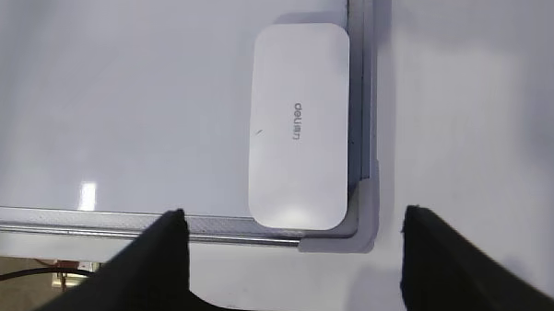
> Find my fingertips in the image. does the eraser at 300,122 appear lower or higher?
higher
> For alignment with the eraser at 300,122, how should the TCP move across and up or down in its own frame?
right: 0.7 cm, down: 3.2 cm
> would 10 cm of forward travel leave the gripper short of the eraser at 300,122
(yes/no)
yes
